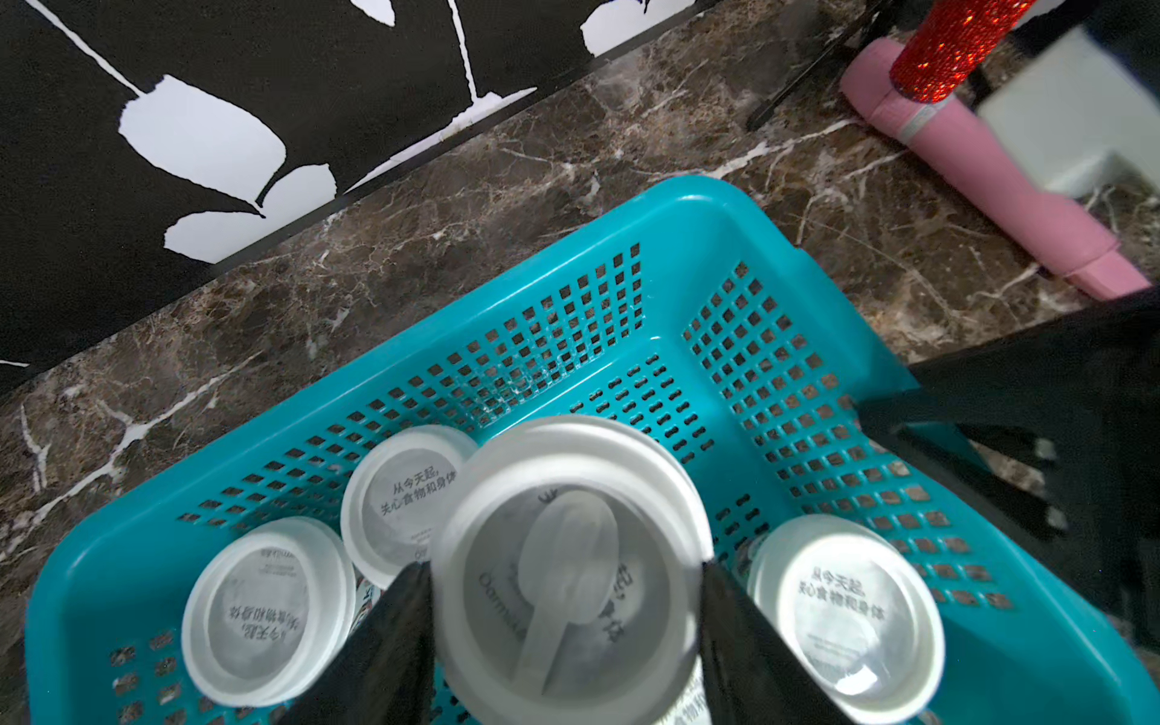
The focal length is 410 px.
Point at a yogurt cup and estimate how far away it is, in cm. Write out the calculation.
Position in the image: (569, 496)
Opposite edges: (432, 570), (701, 570)
Size in pixels = 701 - 432 = 269 px
Actual size ≈ 5.9 cm
Depth = focal length × actual size / size in pixels = 410 × 5.9 / 269 = 9.0 cm
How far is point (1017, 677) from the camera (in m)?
0.15
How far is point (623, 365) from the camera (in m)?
0.28
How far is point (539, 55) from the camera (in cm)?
36.8
